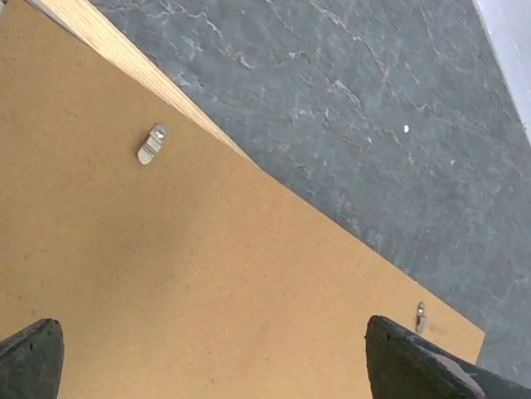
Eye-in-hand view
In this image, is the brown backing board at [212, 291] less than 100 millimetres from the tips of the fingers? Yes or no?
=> no
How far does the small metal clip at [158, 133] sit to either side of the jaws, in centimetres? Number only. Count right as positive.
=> -2.8
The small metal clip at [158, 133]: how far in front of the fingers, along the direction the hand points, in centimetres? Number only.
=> 14.5
